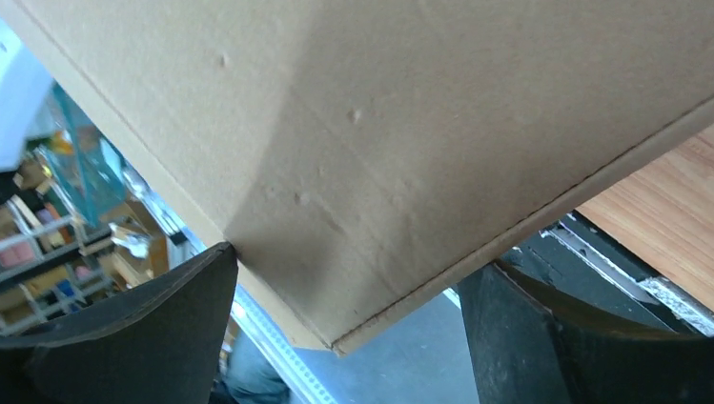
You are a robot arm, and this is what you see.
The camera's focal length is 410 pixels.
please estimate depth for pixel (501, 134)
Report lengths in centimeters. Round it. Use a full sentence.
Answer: The distance from the camera to pixel (501, 134) is 10 cm.
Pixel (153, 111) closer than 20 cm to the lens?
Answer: Yes.
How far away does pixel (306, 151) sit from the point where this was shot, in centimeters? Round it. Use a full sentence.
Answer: Along the camera's viewing axis, pixel (306, 151) is 12 cm out.
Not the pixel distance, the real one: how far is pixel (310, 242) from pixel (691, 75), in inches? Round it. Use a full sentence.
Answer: The vector from pixel (310, 242) to pixel (691, 75) has a length of 4 in.
